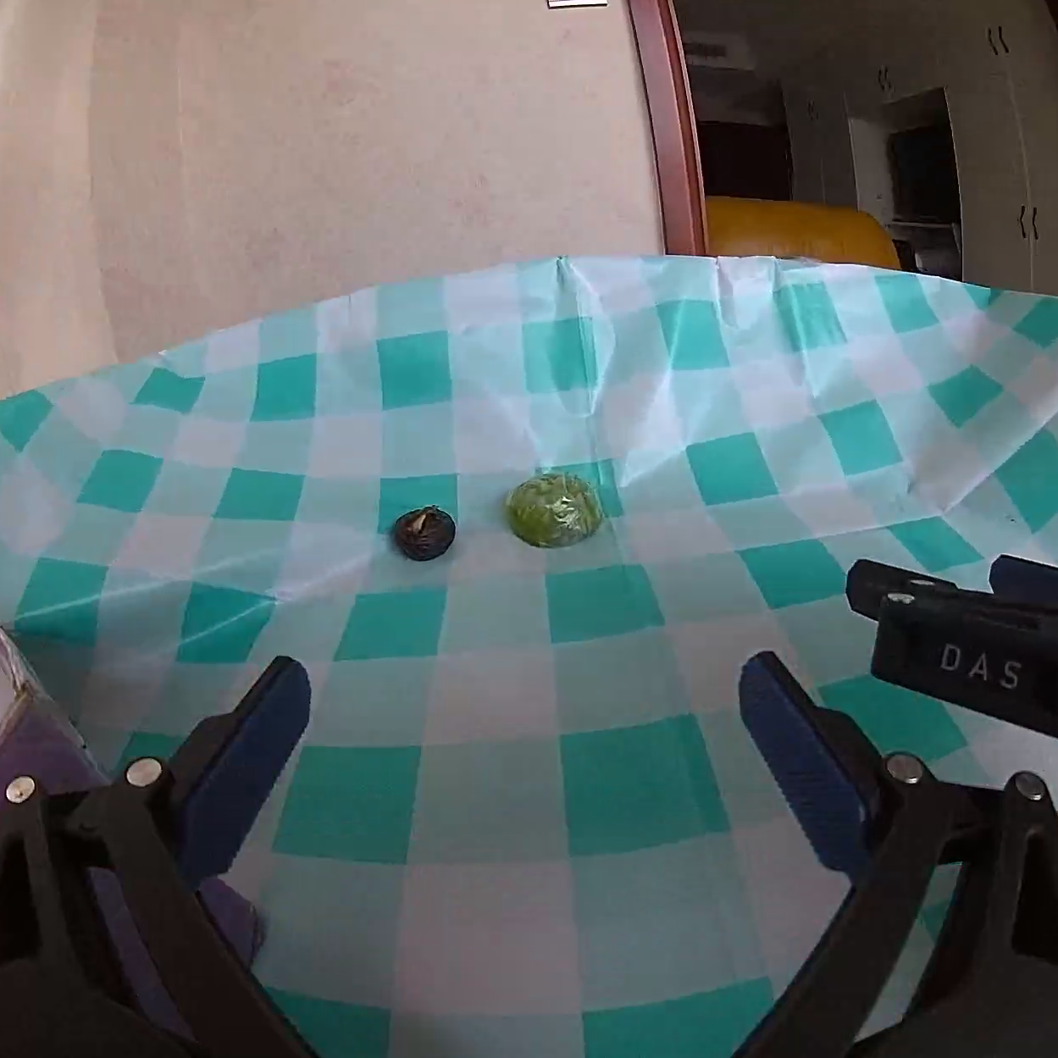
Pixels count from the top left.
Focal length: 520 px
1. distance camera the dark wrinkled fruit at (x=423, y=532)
32.3 centimeters
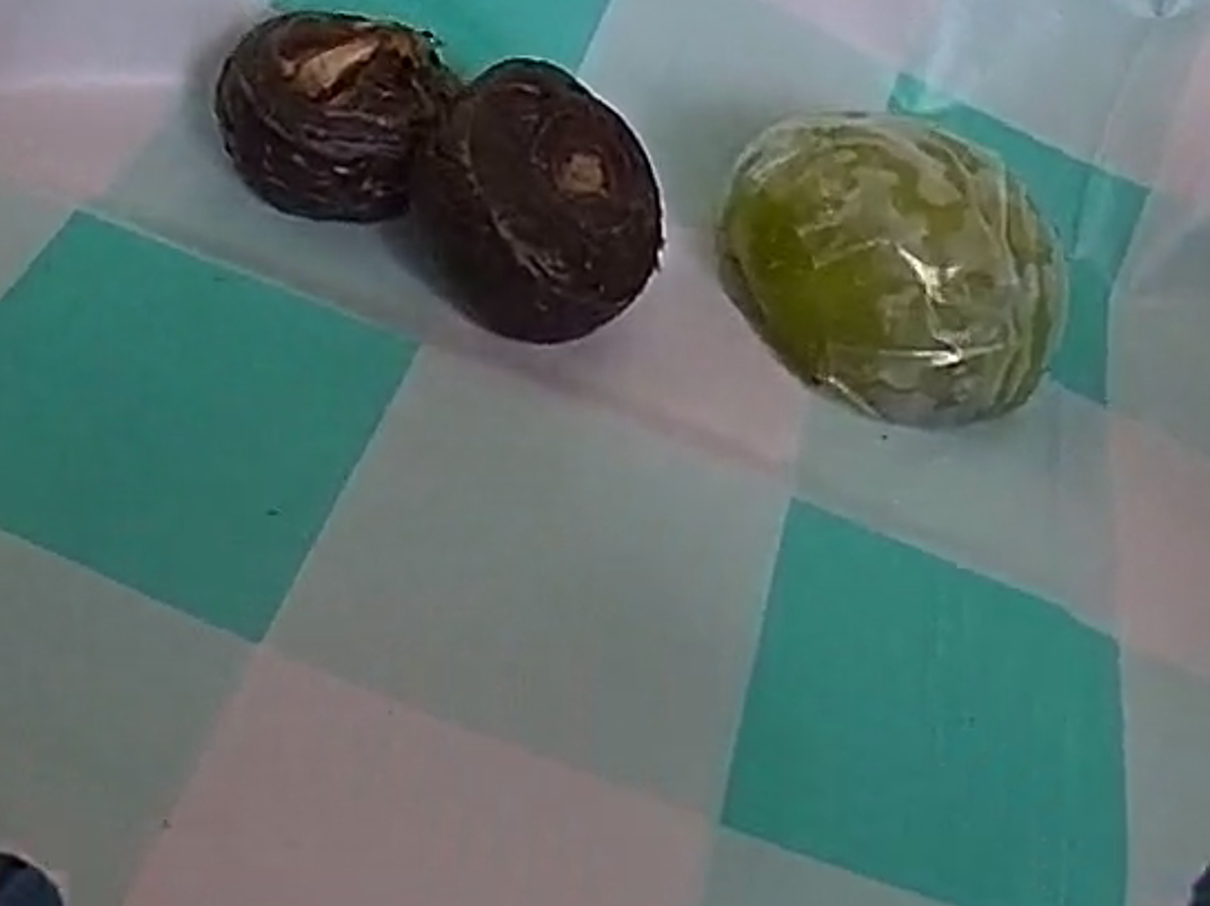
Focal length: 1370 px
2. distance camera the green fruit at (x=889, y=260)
20.8 centimeters
